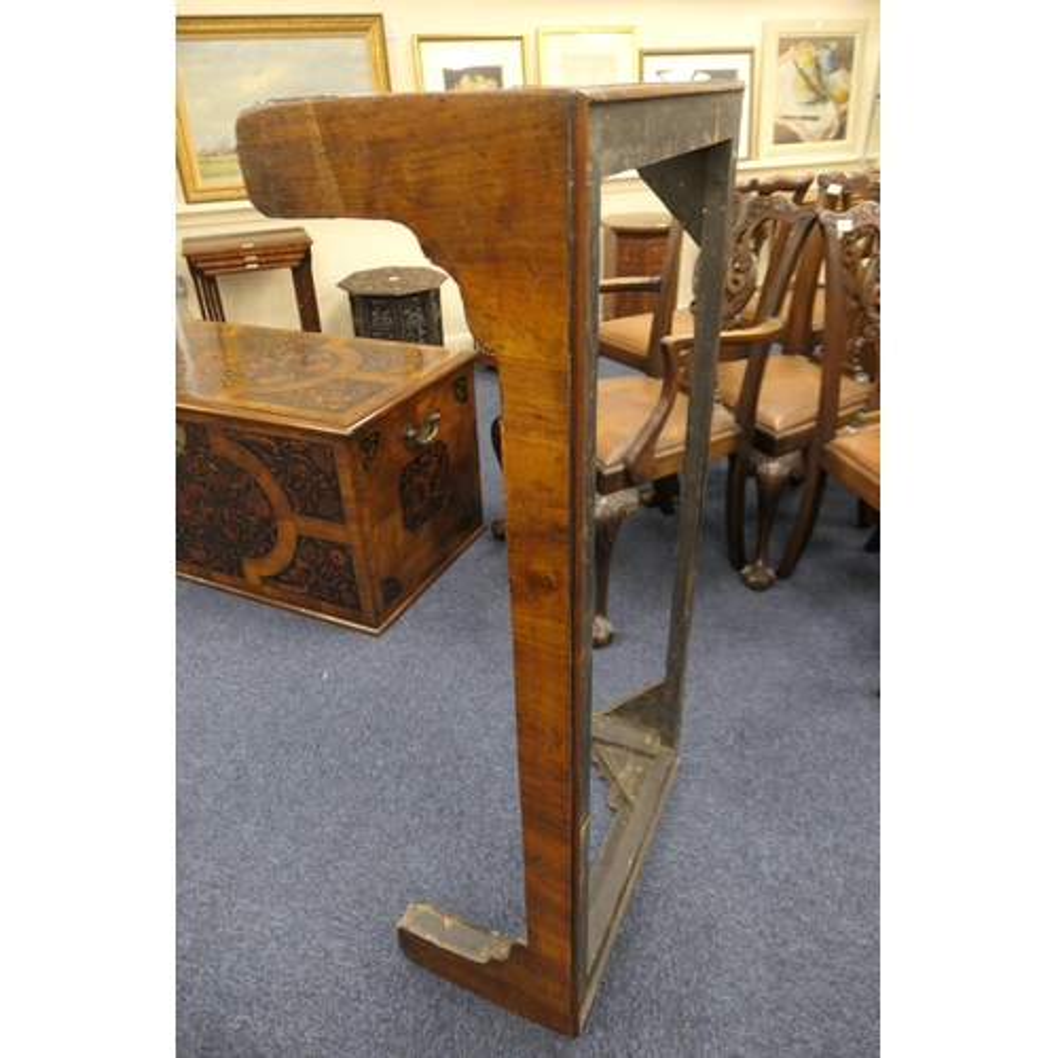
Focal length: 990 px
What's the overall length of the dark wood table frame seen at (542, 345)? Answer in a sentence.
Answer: It measures roughly 110 cm.
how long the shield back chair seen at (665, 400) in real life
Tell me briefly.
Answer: Approximately 106 cm.
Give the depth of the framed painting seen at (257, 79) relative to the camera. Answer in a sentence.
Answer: It's roughly 374 cm from the lens.
